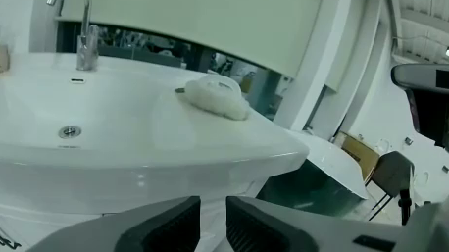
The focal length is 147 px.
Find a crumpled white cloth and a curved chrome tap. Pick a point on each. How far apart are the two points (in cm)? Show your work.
Crumpled white cloth: pixel (216, 96), depth ≈ 34.8 cm
Curved chrome tap: pixel (83, 51), depth ≈ 32.5 cm
Gap in the image plane ≈ 40.7 cm
Depth gap = 34.8 - 32.5 = 2.3 cm
Distance = √(gap in the image plane² + depth gap²) = √(40.7² + 2.3²) = 40.8 cm
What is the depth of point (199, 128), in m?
0.283
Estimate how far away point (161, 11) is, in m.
0.544
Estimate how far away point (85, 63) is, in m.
0.347
